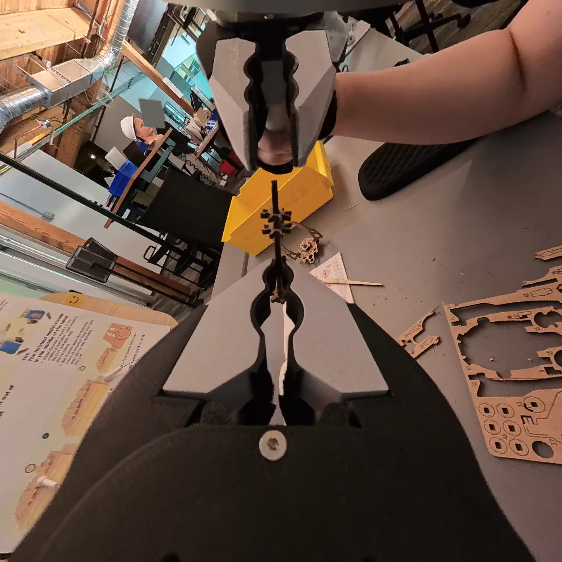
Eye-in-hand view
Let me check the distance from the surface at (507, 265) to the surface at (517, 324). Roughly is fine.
They're about 6 centimeters apart.
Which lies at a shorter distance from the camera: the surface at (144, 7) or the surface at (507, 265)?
Closer: the surface at (507, 265)
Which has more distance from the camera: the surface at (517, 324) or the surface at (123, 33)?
The farther one is the surface at (123, 33).
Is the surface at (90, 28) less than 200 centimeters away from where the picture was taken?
Nope.
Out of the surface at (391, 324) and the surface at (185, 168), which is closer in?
The nearer one is the surface at (391, 324).
